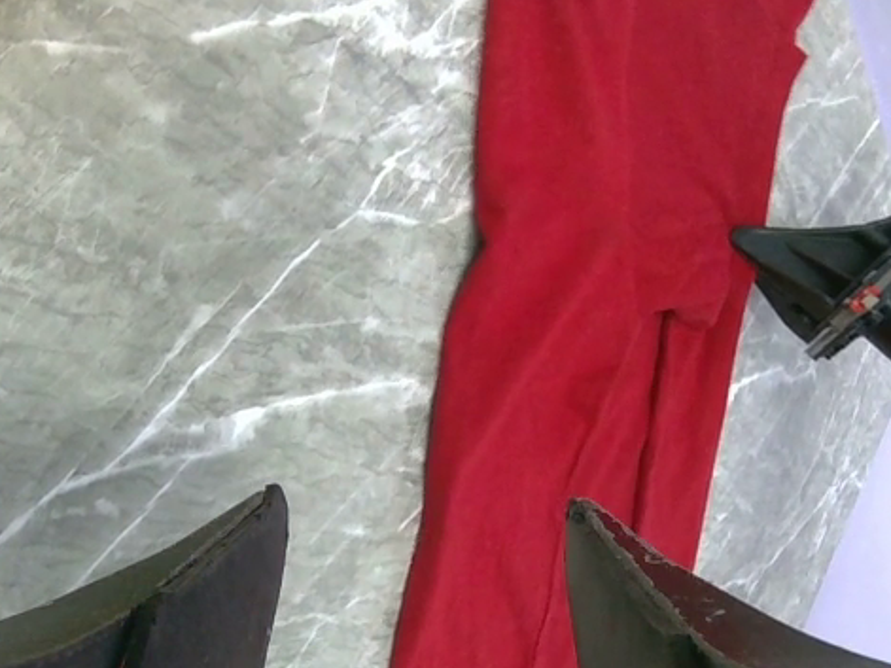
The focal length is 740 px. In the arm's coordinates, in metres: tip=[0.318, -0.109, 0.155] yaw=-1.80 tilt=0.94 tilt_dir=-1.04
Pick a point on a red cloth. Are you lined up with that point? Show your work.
Red cloth: pixel (634, 82)
Where the gripper would land if lowered straight down: (139, 385)
Error right in the image ≈ 0.254 m
Error up in the image ≈ 0.119 m
Image right, in the arm's axes = (cos(yaw), sin(yaw)) = (cos(-1.80), sin(-1.80)) = (-0.227, -0.974)
Image up, in the arm's axes = (-sin(yaw), cos(yaw)) = (0.974, -0.227)
Move = error right × image right + error up × image up = 0.254 × (-0.227, -0.974) + 0.119 × (0.974, -0.227) = (0.058, -0.274) m
Goal = tip + move = (0.318, -0.109) + (0.058, -0.274) = (0.376, -0.383) m
Length of the move = √(0.058² + (-0.274)²) = 0.280 m
Lined up (within 0.02 m)? 0.280 ≥ 0.02, so no
